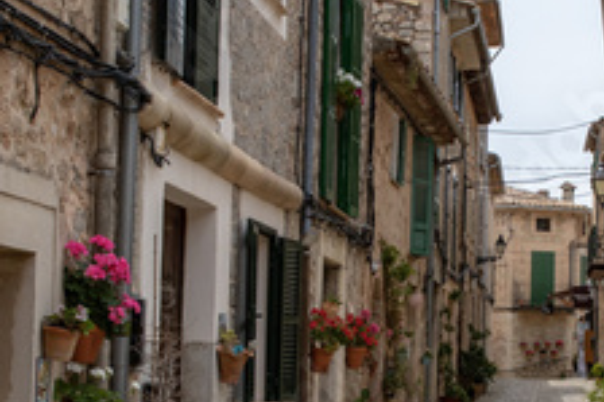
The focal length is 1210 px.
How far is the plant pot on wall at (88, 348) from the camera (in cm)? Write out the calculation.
Edge pixels: (95, 326), (82, 366)
Physical size ~ 16.6 cm
Apparent size = sqrt((95 - 82)**2 + (366 - 326)**2) = 42 px
Distance from the camera = focal length * physical size / apparent size = 1210 * 16.6 / 42 = 478.2 cm
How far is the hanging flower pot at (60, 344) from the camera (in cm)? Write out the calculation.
Edge pixels: (60, 326), (60, 363)
Physical size ~ 14.3 cm
Apparent size = 363 - 326 = 37 px
Distance from the camera = focal length * physical size / apparent size = 1210 * 14.3 / 37 = 467.6 cm
